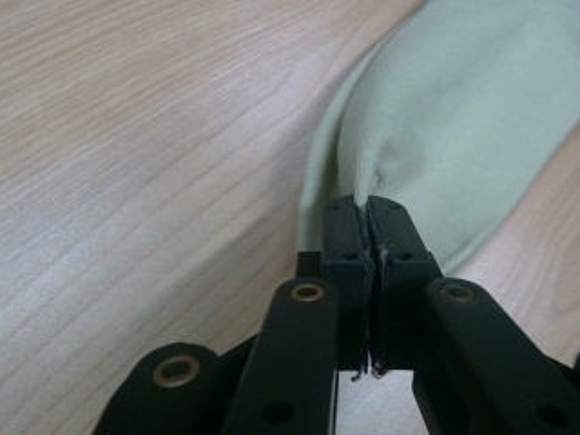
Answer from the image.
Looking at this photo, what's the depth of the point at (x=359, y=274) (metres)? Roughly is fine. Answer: 0.08 m
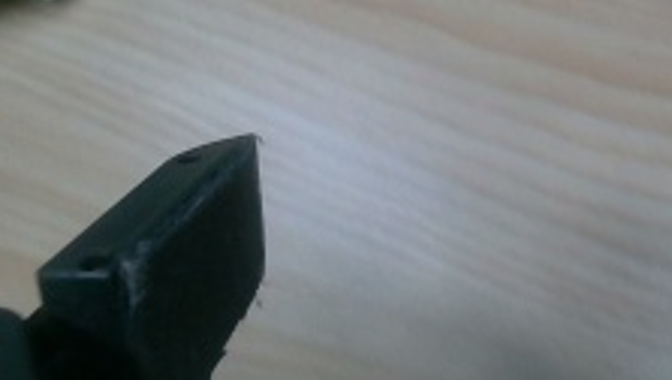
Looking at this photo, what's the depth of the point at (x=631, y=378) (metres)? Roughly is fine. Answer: 0.13 m
